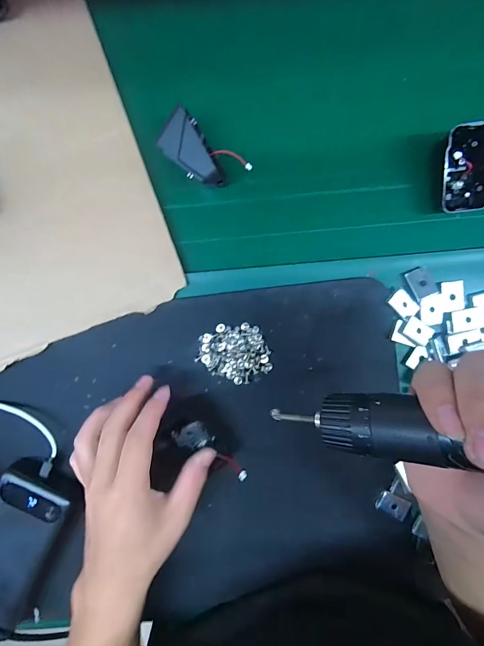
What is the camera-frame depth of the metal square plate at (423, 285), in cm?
29.9
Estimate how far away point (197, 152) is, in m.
0.27
